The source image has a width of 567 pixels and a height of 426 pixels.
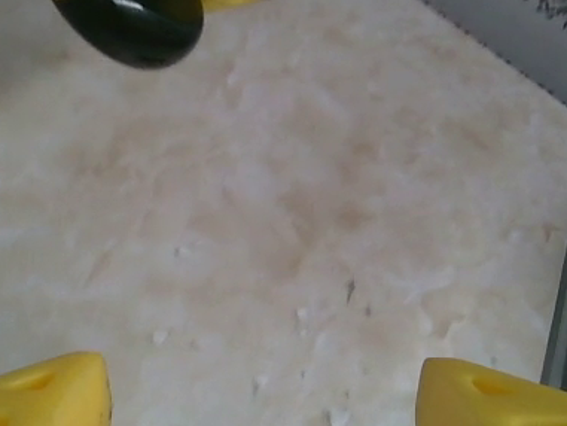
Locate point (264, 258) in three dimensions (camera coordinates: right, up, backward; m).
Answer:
(-0.011, -0.025, -0.338)

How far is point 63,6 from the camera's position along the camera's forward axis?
0.449 feet

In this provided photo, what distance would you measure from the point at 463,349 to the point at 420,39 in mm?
325

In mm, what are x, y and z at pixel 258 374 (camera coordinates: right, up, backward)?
(-13, -80, -296)

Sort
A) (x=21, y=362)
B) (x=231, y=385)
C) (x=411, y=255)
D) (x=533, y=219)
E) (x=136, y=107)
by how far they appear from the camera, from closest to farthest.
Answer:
1. (x=21, y=362)
2. (x=231, y=385)
3. (x=136, y=107)
4. (x=411, y=255)
5. (x=533, y=219)

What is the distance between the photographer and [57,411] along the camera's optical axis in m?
0.072

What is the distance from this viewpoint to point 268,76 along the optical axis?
435 millimetres

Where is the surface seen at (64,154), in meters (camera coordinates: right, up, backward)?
(-0.122, 0.033, -0.320)

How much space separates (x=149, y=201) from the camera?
0.326m

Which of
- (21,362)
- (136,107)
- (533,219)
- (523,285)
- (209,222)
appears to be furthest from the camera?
(533,219)

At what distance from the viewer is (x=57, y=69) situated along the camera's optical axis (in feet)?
1.155

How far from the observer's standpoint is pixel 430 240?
1.331ft

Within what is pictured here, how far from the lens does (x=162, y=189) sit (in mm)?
335

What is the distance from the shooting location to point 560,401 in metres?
0.076

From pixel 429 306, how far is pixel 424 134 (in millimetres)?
162

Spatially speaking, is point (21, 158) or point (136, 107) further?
point (136, 107)

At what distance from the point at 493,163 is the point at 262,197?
0.230m

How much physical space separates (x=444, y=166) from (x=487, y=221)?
53mm

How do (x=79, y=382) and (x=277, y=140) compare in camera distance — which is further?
(x=277, y=140)

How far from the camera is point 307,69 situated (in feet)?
1.515

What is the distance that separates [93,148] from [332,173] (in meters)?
0.160

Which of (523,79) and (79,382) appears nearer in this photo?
(79,382)

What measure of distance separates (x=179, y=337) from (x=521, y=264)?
266mm
